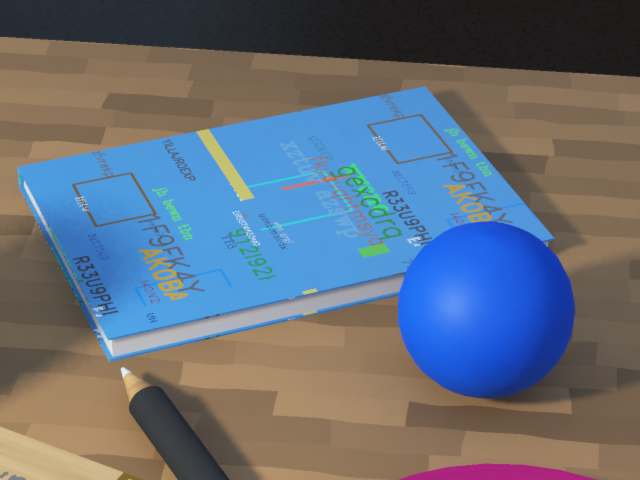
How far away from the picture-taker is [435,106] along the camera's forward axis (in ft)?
3.47

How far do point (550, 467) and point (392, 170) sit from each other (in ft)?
0.67

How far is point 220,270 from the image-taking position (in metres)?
0.94

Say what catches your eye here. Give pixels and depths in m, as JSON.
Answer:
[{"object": "ball", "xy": [486, 309], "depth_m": 0.846}]

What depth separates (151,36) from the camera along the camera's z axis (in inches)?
118.45

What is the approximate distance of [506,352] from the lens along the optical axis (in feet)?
2.79

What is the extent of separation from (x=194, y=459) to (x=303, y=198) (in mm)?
191

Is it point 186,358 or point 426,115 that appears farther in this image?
point 426,115

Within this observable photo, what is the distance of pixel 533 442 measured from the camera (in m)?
0.87

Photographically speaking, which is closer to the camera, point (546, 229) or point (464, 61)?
point (546, 229)

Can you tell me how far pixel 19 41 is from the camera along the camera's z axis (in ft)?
3.70

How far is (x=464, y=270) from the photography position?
85.1 cm

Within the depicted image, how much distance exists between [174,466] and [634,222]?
273mm

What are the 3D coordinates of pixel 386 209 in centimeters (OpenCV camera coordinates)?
(3.0, -1.4, 98.3)

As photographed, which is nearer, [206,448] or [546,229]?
[206,448]

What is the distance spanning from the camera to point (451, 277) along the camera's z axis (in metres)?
0.85

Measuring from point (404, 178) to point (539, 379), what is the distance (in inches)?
6.42

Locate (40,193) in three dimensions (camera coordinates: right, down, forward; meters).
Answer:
(-0.127, -0.021, 0.990)
